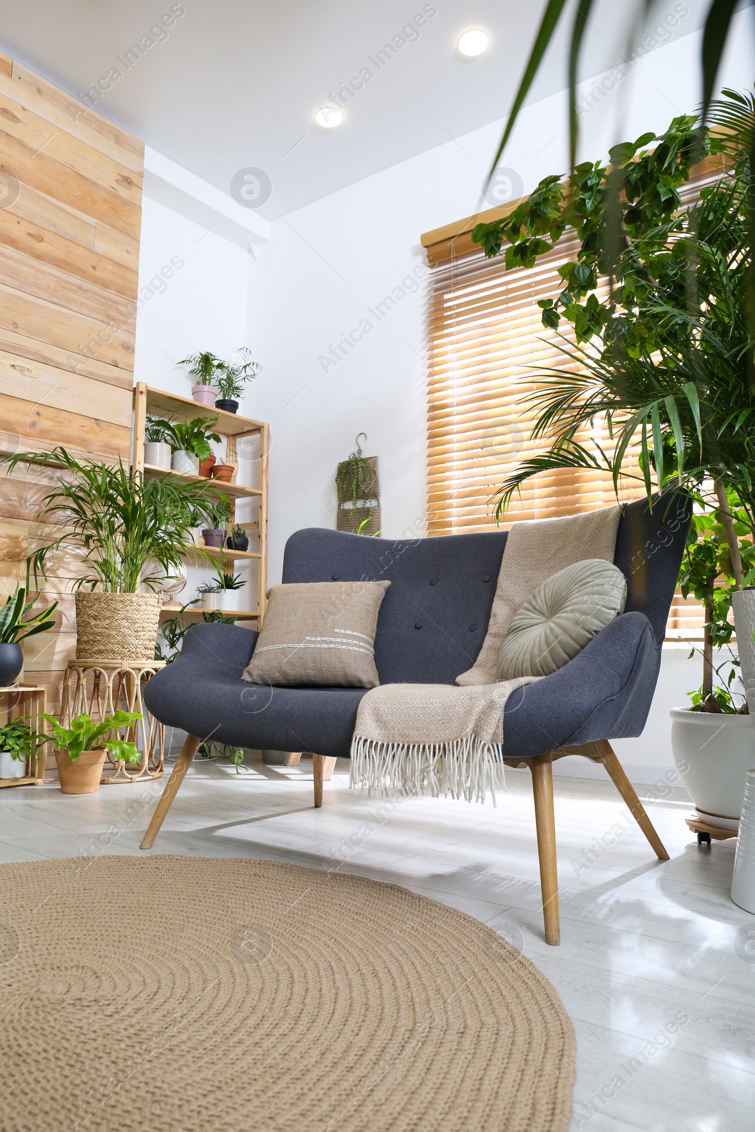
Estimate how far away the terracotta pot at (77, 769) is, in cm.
273.8
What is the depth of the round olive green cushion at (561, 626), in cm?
171.4
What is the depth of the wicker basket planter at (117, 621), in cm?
303.3
